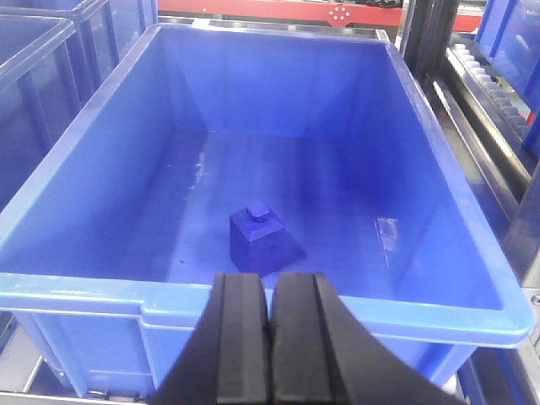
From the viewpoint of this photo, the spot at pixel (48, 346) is 0.308 m away.
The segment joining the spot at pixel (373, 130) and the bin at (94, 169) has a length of 0.390 m.
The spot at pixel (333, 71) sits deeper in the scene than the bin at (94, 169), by 0.240 m.
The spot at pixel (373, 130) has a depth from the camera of 0.616 m.
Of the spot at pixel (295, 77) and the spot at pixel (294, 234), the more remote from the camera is the spot at pixel (295, 77).
